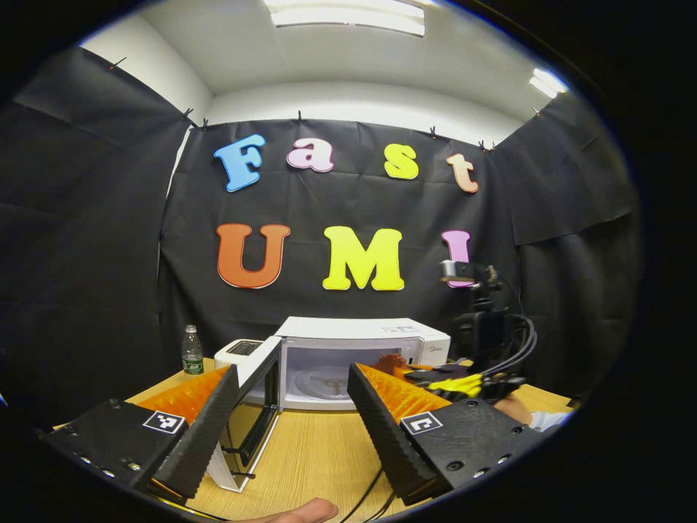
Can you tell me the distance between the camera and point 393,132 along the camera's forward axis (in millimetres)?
1099

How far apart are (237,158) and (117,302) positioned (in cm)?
88.8

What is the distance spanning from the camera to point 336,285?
910 millimetres

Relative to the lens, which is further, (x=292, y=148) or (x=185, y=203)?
(x=292, y=148)

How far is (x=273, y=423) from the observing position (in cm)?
36.8

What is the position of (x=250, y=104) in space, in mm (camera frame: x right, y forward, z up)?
(-539, 1038, 1126)

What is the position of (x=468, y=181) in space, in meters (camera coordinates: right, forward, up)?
(0.691, 1.097, 0.490)

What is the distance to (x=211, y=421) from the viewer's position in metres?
0.065

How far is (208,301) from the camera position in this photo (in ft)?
2.514

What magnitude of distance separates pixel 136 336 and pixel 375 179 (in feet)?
4.201

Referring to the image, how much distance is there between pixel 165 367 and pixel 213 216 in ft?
2.605

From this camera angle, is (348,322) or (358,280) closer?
(348,322)

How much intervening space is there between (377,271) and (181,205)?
2.939 feet

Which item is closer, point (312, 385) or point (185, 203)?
point (312, 385)

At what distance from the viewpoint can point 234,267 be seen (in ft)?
2.707

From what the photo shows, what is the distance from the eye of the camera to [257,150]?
936mm

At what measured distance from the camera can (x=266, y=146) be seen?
0.954m

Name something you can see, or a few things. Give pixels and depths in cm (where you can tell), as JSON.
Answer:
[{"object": "white box-shaped microwave oven", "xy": [361, 335], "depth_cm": 48.2}, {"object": "pale wooden bench", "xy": [310, 450]}]
